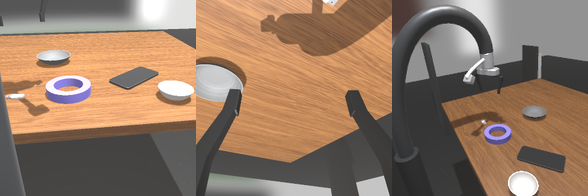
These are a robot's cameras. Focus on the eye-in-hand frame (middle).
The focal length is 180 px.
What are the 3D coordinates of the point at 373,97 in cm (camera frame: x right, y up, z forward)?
(19.7, 0.2, 46.8)

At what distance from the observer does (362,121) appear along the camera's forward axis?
13.6 cm

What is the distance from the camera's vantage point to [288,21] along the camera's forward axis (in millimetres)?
284

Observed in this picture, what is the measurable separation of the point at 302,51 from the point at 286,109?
202mm

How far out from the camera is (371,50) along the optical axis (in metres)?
0.344

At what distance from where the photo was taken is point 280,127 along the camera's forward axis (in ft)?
1.903

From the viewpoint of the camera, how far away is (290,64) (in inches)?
14.22

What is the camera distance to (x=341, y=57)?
35.3cm

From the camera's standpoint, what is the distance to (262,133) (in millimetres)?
615

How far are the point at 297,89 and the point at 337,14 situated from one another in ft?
0.633

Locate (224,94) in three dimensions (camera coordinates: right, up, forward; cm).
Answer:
(-15.9, 0.7, 40.5)

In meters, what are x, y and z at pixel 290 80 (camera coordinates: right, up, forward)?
(-0.007, 0.039, 0.400)

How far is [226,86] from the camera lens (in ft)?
1.308

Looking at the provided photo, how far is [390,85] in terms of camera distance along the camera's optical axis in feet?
1.416
